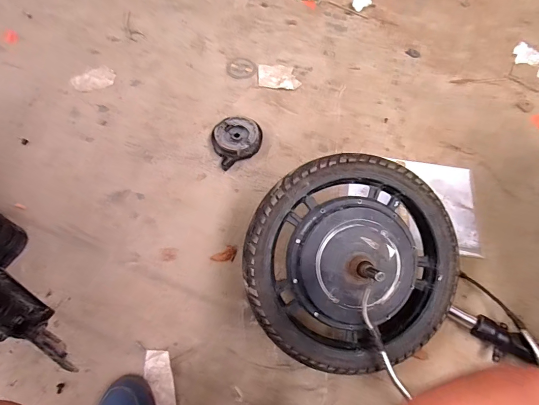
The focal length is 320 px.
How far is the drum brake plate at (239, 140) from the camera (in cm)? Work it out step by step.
Endpoints: (214, 151), (259, 126)
Real size ≈ 12.8 cm
Apparent size = √((259 - 214)² + (151 - 126)²) = 51 px
Distance = focal length · real size / apparent size = 320 · 12.8 / 51 = 80.3 cm
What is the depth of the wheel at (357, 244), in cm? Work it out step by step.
Endpoints: (350, 152), (350, 374)
Real size ≈ 39.4 cm
Apparent size = 374 - 152 = 222 px
Distance = focal length · real size / apparent size = 320 · 39.4 / 222 = 56.8 cm
